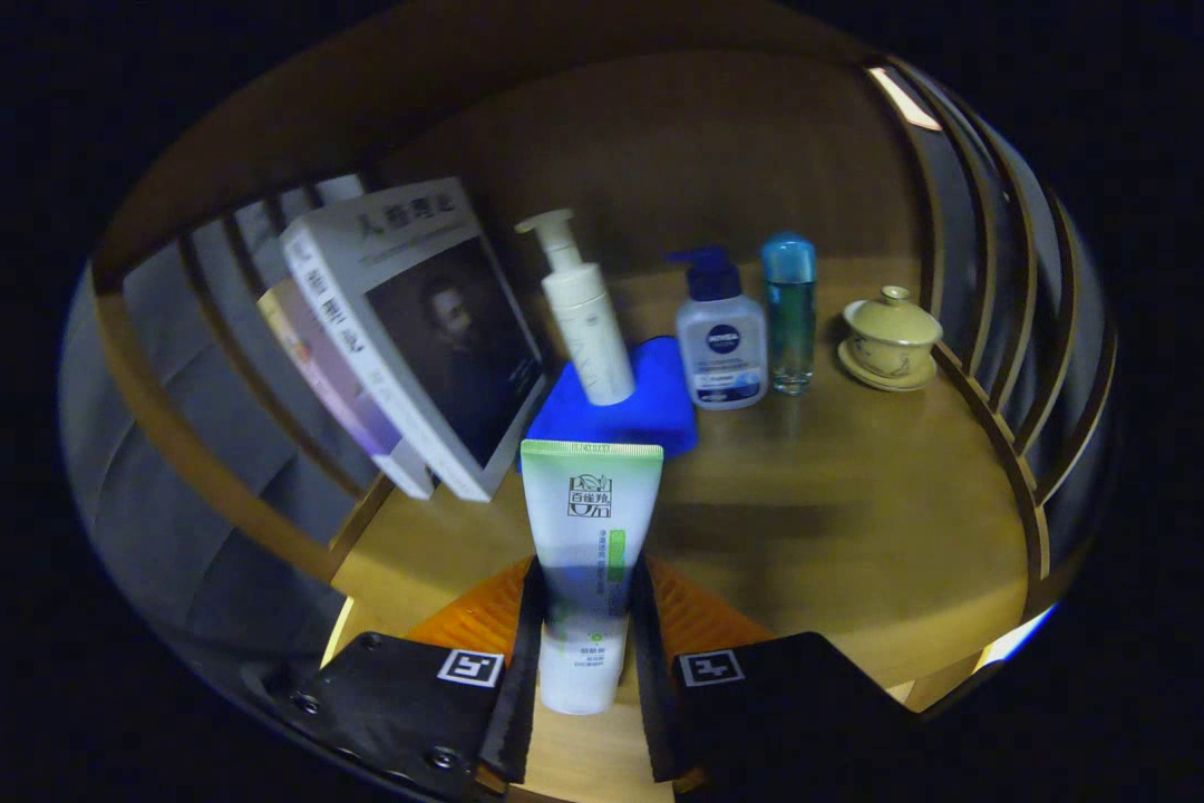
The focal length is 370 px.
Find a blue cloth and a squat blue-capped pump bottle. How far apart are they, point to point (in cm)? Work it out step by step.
Blue cloth: pixel (653, 407), depth ≈ 26.6 cm
Squat blue-capped pump bottle: pixel (722, 340), depth ≈ 22.5 cm
Gap in the image plane ≈ 6.4 cm
Depth gap = 26.6 - 22.5 = 4.1 cm
Distance = √(gap in the image plane² + depth gap²) = √(6.4² + 4.1²) = 7.6 cm
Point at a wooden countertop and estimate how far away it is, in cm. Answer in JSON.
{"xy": [854, 535], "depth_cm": 15.8}
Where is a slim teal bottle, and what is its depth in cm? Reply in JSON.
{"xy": [789, 312], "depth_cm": 21.1}
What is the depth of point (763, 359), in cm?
23.5
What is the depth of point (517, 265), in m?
0.321
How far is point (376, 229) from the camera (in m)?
0.168
